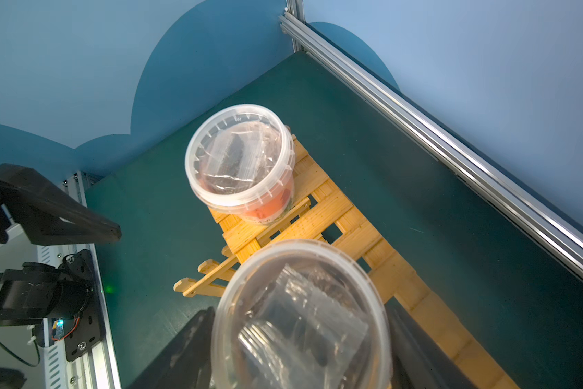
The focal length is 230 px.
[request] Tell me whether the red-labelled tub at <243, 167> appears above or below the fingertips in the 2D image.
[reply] Above.
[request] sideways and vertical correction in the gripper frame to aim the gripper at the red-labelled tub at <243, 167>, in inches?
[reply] 1.2 inches to the left, 1.5 inches up.
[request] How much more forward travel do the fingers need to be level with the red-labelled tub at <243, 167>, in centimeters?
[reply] 7.0 centimeters.
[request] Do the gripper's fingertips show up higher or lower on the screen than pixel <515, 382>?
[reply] Higher.
